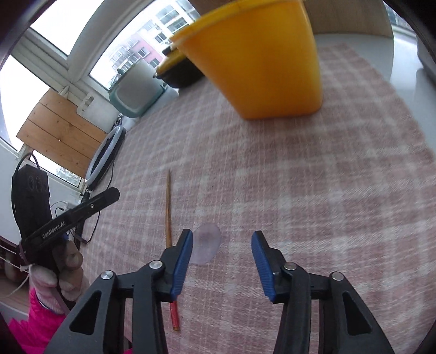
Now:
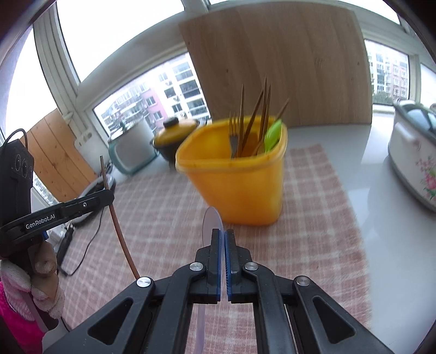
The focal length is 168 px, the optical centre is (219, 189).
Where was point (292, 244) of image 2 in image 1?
[349, 134]
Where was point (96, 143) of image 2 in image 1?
[99, 104]
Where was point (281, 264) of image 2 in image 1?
[343, 159]
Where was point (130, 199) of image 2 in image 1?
[140, 137]
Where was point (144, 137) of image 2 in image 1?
[145, 73]
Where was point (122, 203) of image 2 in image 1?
[132, 145]
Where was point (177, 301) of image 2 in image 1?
on the gripper
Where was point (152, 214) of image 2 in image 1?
[163, 140]
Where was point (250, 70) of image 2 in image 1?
out of view
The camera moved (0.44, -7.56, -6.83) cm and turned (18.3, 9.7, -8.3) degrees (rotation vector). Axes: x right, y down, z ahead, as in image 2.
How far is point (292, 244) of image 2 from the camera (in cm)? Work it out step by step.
Match in image 1: (349, 134)
Lens distortion: too large to triangulate
Depth ≈ 22.5 cm
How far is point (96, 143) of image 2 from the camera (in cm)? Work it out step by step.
Match in image 1: (99, 104)
Lens distortion: too large to triangulate
Depth ≈ 66.0 cm
